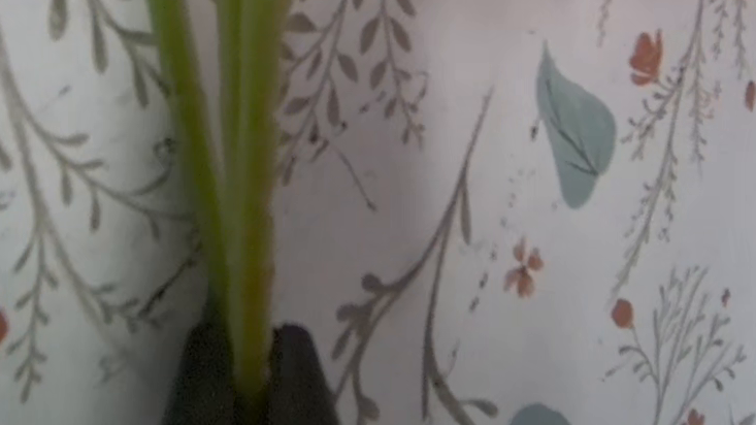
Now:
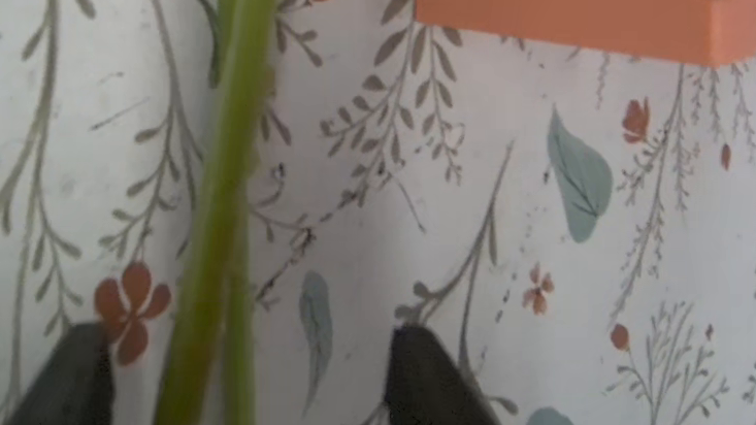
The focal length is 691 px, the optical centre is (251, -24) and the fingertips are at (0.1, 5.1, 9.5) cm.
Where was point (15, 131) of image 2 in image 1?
out of view
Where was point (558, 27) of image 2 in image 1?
out of view
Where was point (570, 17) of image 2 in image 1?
out of view
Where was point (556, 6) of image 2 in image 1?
out of view
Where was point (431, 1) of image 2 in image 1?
out of view
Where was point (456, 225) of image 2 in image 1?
[418, 199]
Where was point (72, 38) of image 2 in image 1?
out of view
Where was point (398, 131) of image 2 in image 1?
[336, 85]
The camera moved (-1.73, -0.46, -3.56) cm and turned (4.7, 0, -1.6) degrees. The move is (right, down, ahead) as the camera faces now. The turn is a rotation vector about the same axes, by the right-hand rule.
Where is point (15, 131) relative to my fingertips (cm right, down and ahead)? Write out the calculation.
Match in image 1: out of view, so can't triangulate
Depth ≈ 10.3 cm
Right of the camera = (x − centre x) × depth ÷ focal length = (15 − 251) × 10.3 ÷ 691 = -3.5 cm
Down from the camera = (y − centre y) × depth ÷ focal length = (131 − (-24)) × 10.3 ÷ 691 = 2.3 cm
From the fingertips = (right, down, depth) − fingertips = (-3.5, 2.3, 10.3) − (0.1, 5.1, 9.5) = (-3.6, -2.8, 0.8) cm
Between the fingers? no
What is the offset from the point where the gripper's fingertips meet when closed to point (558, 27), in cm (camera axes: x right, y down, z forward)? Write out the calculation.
Match in image 1: out of view, so can't triangulate
Depth ≈ 11.1 cm
Right of the camera = (x − centre x) × depth ÷ focal length = (558 − 251) × 11.1 ÷ 691 = 4.9 cm
Down from the camera = (y − centre y) × depth ÷ focal length = (27 − (-24)) × 11.1 ÷ 691 = 0.8 cm
From the fingertips = (right, down, depth) − fingertips = (4.9, 0.8, 11.1) − (0.1, 5.1, 9.5) = (4.8, -4.3, 1.6) cm
Between the fingers? no
